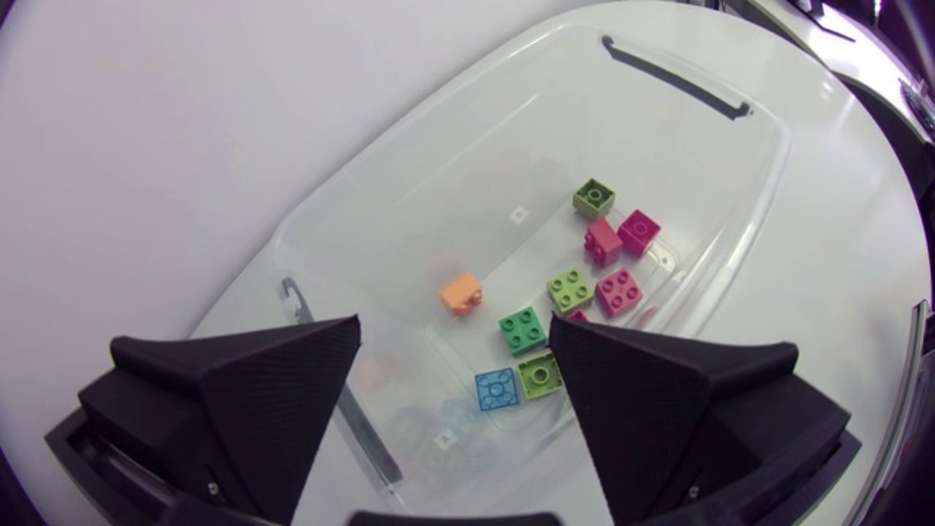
Prompt: will need to grip the orange brick at (460, 292), how wide is it
Report lengths in centimeters.
Response: ~3.5 cm

